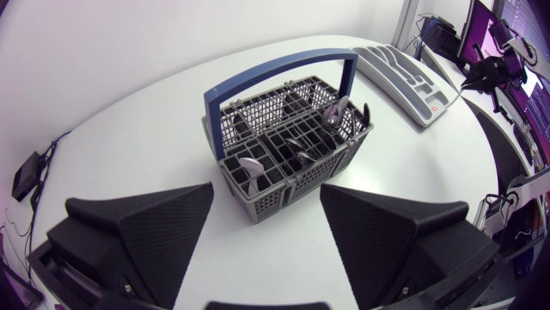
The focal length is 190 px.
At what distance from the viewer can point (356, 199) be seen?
0.241 ft

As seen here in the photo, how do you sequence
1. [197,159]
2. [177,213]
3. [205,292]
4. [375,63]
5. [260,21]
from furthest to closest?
[260,21] > [375,63] > [197,159] > [205,292] > [177,213]

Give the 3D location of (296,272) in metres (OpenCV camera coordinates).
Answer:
(0.046, 0.200, 0.245)

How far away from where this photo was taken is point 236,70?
0.563 m

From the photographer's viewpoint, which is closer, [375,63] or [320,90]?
[320,90]

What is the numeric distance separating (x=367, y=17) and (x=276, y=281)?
3.977 feet

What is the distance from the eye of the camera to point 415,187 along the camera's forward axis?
1.049 feet

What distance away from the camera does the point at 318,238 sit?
0.911 ft

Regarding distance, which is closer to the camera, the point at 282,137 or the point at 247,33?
the point at 282,137

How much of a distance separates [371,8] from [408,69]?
0.496 m

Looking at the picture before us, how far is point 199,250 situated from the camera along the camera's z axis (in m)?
0.264

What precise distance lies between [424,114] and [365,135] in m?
0.370

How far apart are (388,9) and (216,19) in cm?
107.9

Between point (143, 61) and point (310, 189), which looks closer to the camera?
point (310, 189)

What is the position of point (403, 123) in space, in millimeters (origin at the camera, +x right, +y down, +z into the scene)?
(368, -45, 431)

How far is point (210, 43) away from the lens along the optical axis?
576mm

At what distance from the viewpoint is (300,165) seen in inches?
9.23

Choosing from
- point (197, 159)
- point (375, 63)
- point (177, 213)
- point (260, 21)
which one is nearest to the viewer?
point (177, 213)

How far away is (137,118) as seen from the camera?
1.462ft

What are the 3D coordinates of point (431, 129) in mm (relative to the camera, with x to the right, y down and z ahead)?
(484, -32, 419)

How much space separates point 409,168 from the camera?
1.142ft

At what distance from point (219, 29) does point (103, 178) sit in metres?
0.554

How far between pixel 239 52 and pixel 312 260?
0.672 m
